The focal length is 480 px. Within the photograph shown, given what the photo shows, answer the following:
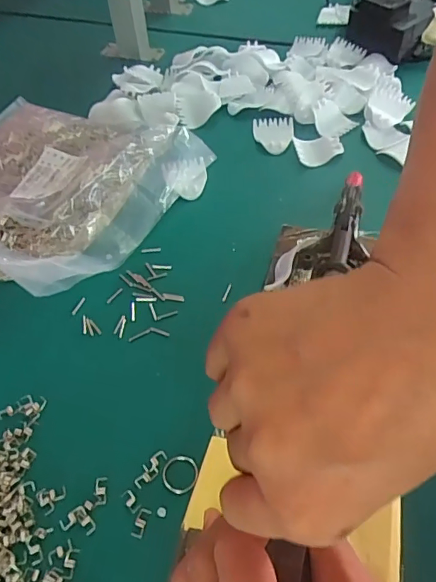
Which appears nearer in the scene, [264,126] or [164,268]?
[164,268]

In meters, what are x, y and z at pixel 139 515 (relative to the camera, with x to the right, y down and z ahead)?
(-0.043, 0.124, 0.269)

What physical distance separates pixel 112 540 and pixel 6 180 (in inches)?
13.13

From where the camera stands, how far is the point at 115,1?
54.5 cm

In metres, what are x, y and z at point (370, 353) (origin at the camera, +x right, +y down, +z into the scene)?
(0.045, 0.018, 0.143)

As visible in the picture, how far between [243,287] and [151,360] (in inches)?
3.49

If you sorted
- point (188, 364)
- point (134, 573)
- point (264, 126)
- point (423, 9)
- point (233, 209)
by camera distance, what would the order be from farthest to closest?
point (423, 9) > point (264, 126) > point (233, 209) > point (188, 364) > point (134, 573)

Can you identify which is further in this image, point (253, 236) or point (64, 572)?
point (253, 236)

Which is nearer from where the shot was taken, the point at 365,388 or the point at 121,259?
the point at 365,388

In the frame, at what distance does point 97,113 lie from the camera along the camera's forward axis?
493mm

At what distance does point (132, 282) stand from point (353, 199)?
0.174 metres

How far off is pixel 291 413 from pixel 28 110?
0.481 metres

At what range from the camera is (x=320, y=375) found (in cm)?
14.5

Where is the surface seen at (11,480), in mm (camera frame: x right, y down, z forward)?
(-120, 110, 282)

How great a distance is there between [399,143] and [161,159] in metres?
0.224

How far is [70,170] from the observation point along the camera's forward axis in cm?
43.4

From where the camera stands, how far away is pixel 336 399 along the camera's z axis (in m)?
0.142

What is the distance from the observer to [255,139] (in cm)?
47.0

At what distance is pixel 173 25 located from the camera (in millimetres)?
646

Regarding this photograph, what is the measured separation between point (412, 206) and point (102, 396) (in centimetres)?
22.8

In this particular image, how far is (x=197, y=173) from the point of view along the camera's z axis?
1.422 ft

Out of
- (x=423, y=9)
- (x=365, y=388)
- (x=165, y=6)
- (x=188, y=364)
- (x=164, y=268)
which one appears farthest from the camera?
(x=165, y=6)

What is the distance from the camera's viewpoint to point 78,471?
28.7 centimetres
